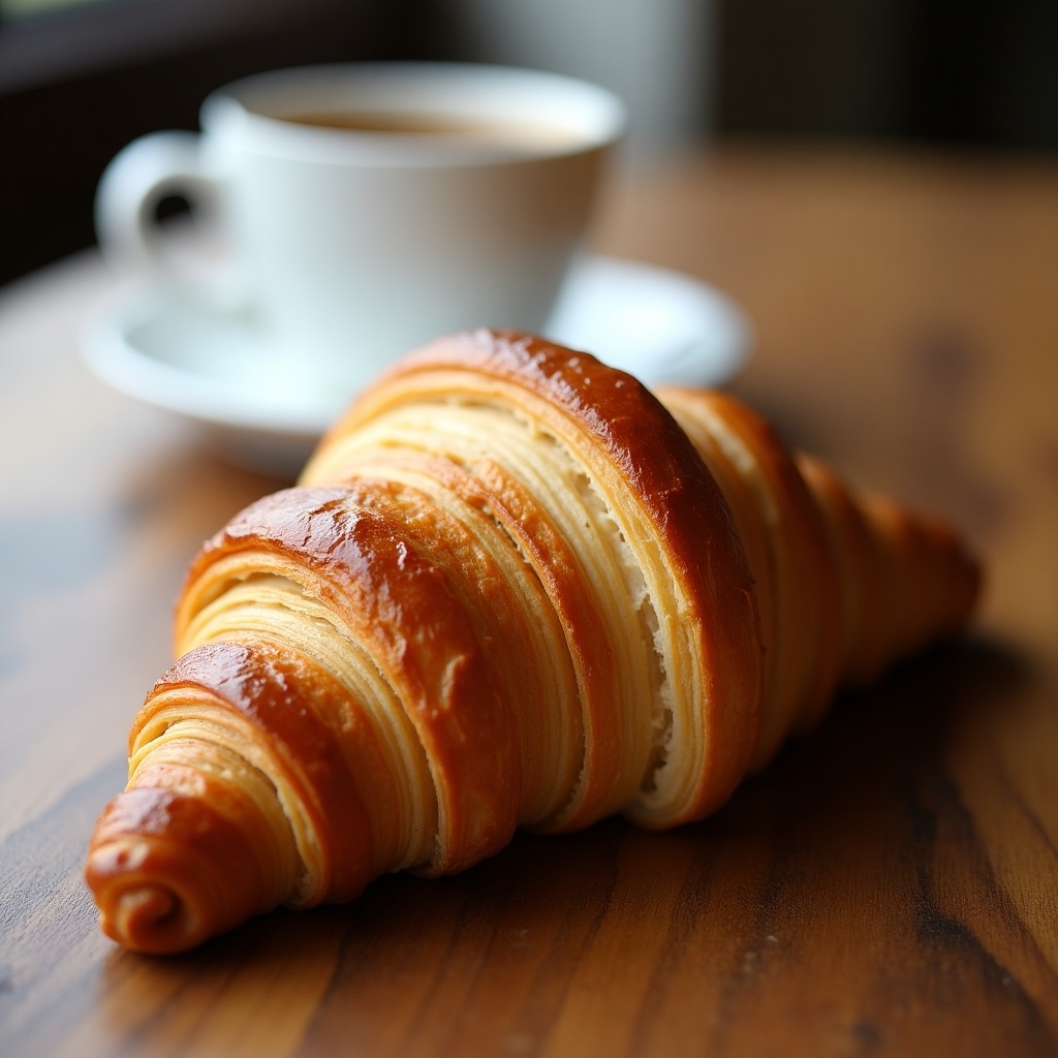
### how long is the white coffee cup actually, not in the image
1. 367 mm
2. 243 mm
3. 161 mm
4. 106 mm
4

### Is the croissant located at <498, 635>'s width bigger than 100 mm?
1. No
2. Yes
1

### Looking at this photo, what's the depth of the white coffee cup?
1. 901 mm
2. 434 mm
2

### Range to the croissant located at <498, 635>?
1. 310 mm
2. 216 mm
1

